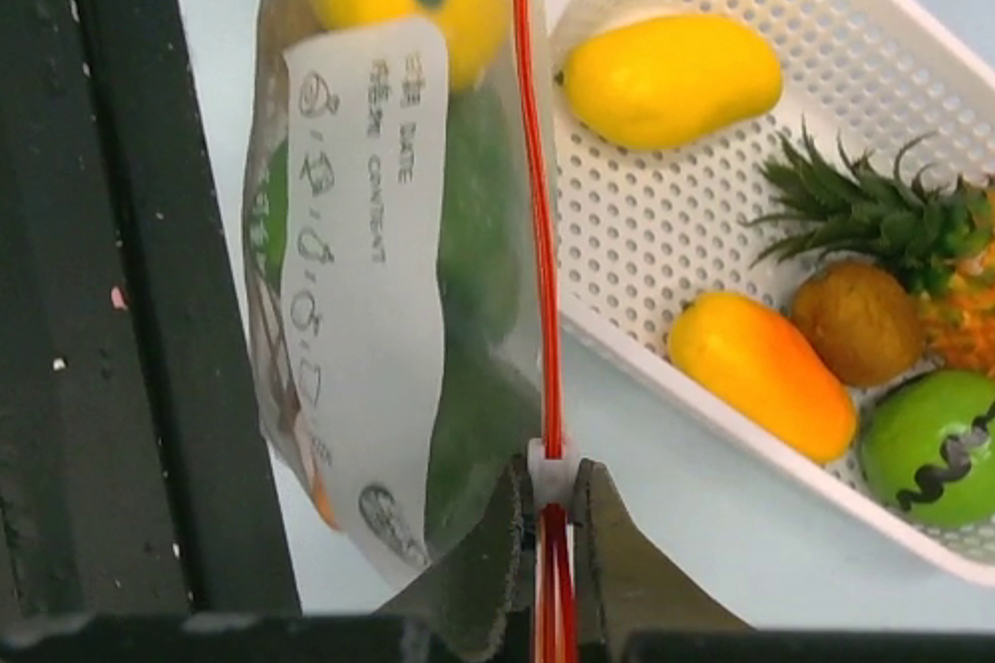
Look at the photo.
The width across the brown fruit at [850, 309] works out to 50 mm.
The green round fruit at [948, 441] sits 376 mm from the camera.
Measured point to point, the green round fruit at [948, 441] and the brown fruit at [850, 309] are 79 mm apart.
